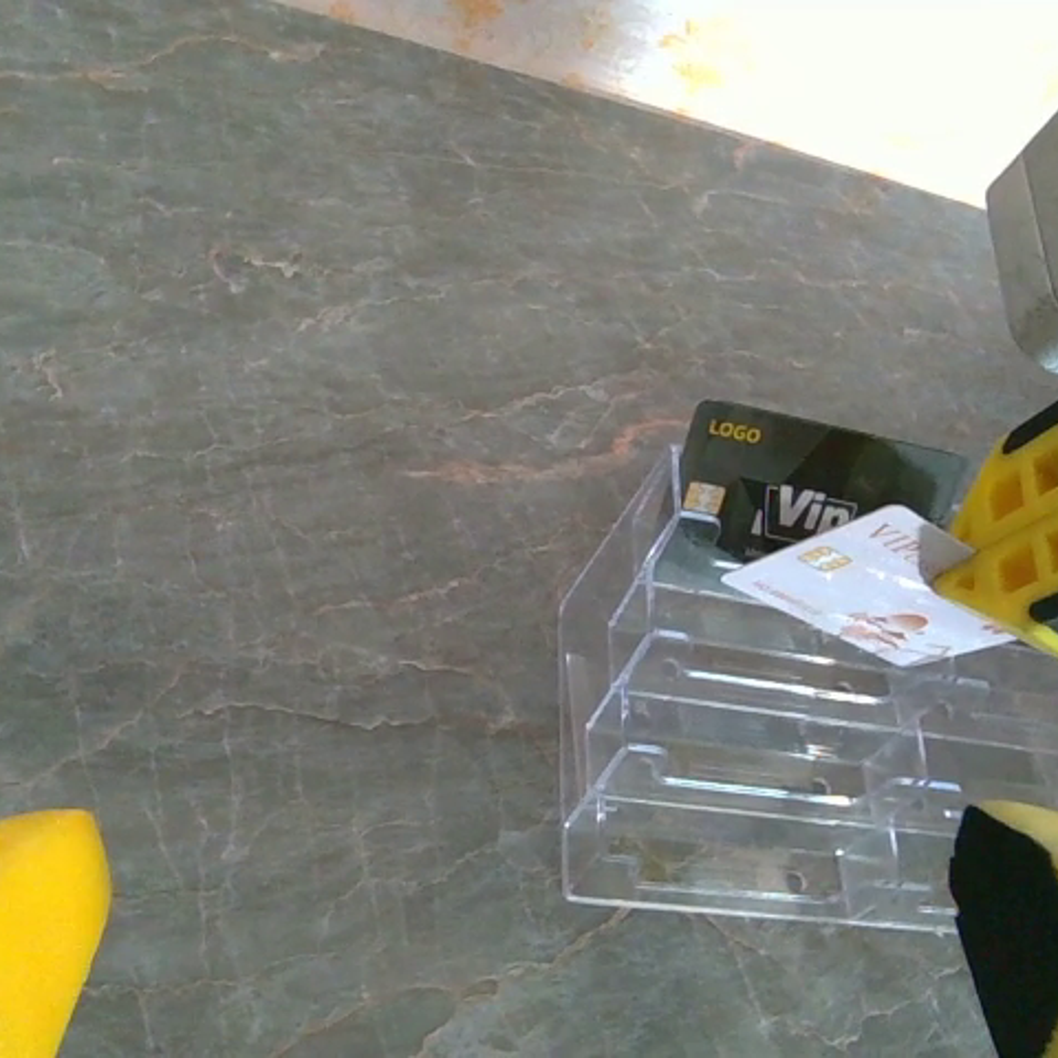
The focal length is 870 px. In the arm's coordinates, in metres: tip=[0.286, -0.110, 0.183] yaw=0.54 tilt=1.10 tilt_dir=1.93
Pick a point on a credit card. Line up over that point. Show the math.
Credit card: at (865, 600)
Going straight down, the gripper lands at: (321, 1021)
Error right in the image ≈ 0.121 m
Error up in the image ≈ 0.094 m
Image right, in the arm's axes = (cos(yaw), sin(yaw)) = (cos(0.54), sin(0.54)) = (0.858, 0.514)
Image up, in the arm's axes = (-sin(yaw), cos(yaw)) = (-0.514, 0.858)
Move = error right * image right + error up * image up = 0.121 * (0.858, 0.514) + 0.094 * (-0.514, 0.858) = (0.056, 0.143) m
New position = tip + move = (0.286, -0.110) + (0.056, 0.143) = (0.342, 0.033) m
Length of the move = sqrt(0.056^2 + 0.143^2) = 0.154 m
Already lined up (within 0.02 m)? 0.154 >= 0.02, so no
